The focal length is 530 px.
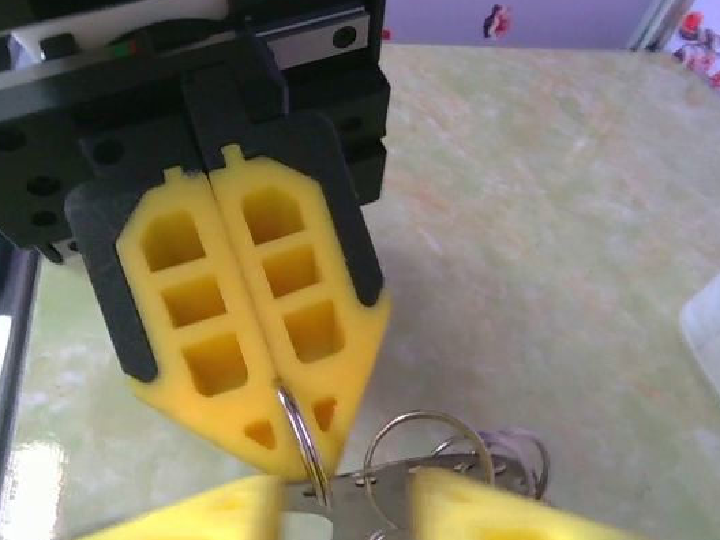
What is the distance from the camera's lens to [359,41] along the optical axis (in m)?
0.128

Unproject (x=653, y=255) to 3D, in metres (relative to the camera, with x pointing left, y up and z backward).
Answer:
(-0.237, 0.011, -0.436)

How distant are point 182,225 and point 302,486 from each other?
0.175ft

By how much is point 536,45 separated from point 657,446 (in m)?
0.600

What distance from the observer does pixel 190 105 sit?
0.330ft

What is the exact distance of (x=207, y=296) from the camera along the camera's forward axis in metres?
0.097

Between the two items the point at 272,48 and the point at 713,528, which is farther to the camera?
the point at 713,528

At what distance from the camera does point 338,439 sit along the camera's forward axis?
97 millimetres

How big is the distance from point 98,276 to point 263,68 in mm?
51

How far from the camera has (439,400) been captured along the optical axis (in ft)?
1.041

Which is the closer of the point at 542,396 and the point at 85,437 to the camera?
the point at 85,437

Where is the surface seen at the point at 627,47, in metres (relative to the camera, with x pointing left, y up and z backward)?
(-0.381, 0.317, -0.778)

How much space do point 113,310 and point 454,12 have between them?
0.702m

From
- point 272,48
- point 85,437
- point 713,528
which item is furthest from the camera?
point 713,528

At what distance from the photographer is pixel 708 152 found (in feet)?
1.828

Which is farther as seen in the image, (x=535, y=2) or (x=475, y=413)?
(x=535, y=2)

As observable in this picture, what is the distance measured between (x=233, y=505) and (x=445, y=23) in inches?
28.46

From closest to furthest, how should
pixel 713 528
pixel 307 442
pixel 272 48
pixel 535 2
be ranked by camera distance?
pixel 307 442 → pixel 272 48 → pixel 713 528 → pixel 535 2

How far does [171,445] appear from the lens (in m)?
0.271

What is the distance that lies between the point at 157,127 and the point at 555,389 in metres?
0.303

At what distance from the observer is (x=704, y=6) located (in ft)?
2.309

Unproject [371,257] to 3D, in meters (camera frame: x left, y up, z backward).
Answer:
(-0.002, 0.002, -0.102)

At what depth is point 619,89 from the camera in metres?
0.616
